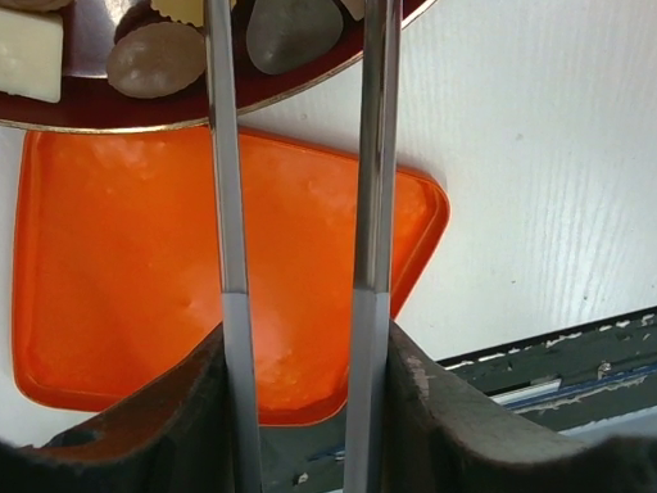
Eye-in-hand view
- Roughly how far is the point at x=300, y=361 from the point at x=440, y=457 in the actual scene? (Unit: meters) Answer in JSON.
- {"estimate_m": 0.262}
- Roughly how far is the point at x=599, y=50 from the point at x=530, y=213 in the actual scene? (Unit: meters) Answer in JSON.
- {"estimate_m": 0.085}
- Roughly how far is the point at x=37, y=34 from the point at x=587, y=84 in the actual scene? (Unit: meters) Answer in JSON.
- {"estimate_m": 0.220}
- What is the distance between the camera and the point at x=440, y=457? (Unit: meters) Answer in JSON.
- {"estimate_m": 0.066}
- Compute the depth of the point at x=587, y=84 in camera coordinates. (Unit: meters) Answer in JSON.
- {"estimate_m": 0.249}
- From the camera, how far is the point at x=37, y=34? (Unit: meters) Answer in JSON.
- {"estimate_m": 0.174}
